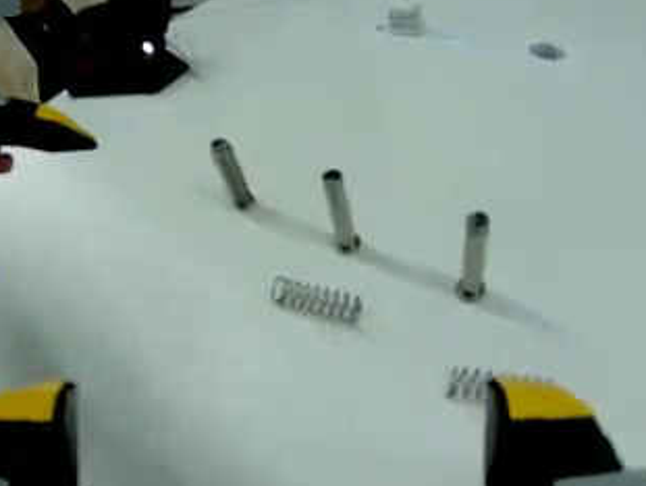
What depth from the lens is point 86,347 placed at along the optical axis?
25.8 cm

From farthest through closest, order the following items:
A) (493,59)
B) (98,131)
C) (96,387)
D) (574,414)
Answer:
(98,131)
(493,59)
(96,387)
(574,414)

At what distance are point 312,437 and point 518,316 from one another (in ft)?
0.40

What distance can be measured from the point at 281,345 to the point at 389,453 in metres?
0.09

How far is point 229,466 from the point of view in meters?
0.20

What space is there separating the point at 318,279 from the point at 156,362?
0.11m

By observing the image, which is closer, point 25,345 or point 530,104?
point 25,345

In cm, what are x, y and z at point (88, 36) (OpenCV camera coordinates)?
(-35.1, -30.3, 53.1)

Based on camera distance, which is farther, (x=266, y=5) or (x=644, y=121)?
(x=266, y=5)

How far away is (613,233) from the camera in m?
0.23

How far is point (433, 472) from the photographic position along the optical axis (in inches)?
6.93

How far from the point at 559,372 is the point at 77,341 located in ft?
0.96

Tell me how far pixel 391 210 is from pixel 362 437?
15.1 centimetres

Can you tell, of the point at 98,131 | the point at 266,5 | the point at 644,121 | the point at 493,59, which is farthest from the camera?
the point at 266,5

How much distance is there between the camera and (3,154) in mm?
230

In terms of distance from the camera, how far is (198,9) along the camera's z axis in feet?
2.48

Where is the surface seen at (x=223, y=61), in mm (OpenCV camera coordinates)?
(-130, -238, 527)

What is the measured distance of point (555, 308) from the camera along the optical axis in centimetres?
21.5

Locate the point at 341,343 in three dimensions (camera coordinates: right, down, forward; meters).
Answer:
(0.011, 0.055, 0.232)

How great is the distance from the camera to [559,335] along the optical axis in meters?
0.20

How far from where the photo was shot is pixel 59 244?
34.0 centimetres

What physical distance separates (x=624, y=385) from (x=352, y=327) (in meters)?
0.15

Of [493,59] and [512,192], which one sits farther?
[493,59]
